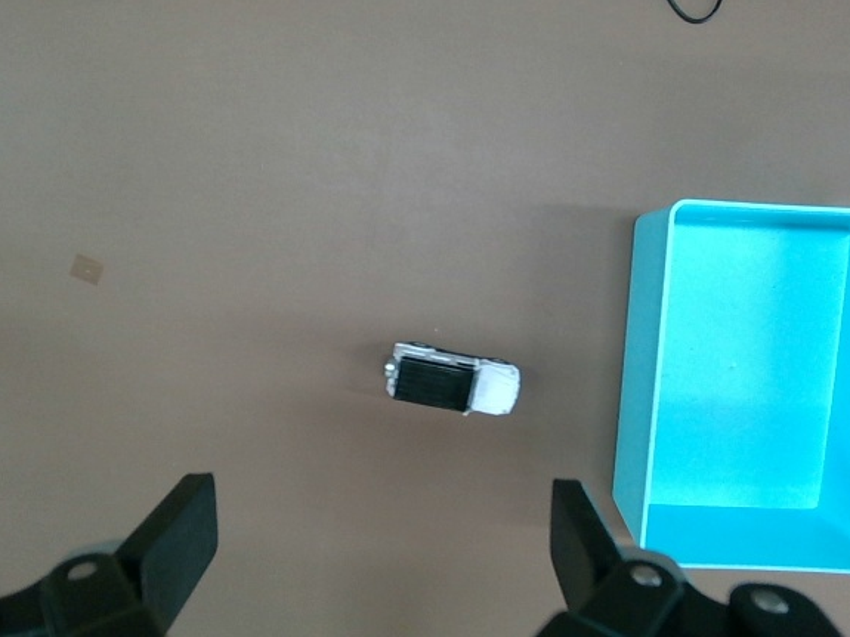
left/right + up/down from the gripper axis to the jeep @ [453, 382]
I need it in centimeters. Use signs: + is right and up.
[3.8, -7.0]

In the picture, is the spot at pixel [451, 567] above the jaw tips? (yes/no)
no

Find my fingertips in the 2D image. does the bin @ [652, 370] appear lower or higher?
higher

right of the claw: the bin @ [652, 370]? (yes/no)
yes

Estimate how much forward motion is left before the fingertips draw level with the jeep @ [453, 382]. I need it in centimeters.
35.1

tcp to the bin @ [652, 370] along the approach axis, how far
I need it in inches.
12.8

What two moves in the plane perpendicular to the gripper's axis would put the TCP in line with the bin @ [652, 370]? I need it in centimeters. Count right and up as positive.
[21.0, -5.2]

